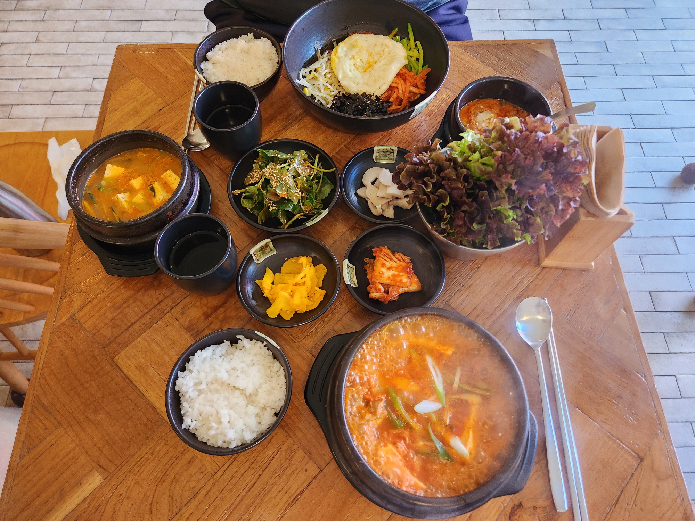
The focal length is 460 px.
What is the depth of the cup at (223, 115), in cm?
55.7
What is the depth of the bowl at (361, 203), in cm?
55.0
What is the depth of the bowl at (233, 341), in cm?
43.9
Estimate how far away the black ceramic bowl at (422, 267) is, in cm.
50.6
